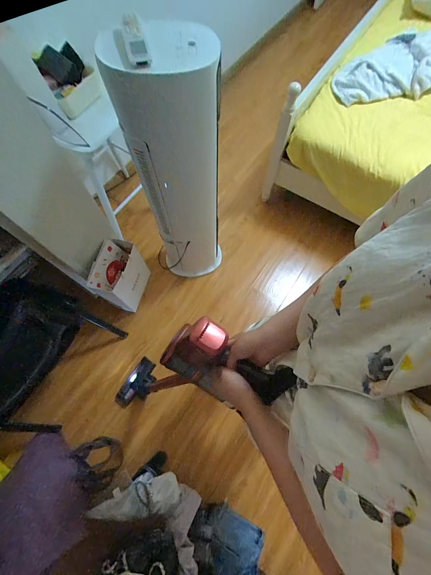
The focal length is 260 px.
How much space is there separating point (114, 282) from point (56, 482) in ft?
2.897

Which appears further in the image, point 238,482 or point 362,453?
point 238,482

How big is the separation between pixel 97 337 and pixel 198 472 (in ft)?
2.652

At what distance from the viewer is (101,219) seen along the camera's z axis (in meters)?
1.138

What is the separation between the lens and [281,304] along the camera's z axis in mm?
1499

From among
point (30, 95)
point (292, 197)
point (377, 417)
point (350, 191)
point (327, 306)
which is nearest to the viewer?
point (377, 417)

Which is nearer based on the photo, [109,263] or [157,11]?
[157,11]

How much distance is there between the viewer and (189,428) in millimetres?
1265

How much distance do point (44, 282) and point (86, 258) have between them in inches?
8.73

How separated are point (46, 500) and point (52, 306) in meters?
0.806

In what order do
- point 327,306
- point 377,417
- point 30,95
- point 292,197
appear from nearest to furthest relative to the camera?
point 377,417
point 327,306
point 30,95
point 292,197

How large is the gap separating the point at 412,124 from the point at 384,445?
1380 millimetres

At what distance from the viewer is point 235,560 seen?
94.9 centimetres

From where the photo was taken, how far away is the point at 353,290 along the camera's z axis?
0.241 m

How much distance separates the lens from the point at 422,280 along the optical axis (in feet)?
0.619

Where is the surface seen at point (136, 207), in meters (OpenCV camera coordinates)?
(-0.498, -0.500, 1.620)

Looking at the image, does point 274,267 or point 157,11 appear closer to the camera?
point 157,11

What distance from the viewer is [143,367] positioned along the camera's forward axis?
1302 mm

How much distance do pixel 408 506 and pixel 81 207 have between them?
1234 mm

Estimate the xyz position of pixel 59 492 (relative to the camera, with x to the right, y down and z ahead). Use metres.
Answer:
(-0.652, 0.856, 1.080)

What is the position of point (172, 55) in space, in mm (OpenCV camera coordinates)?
(-111, -599, 667)

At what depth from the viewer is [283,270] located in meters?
1.447

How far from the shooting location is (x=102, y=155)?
1429 mm
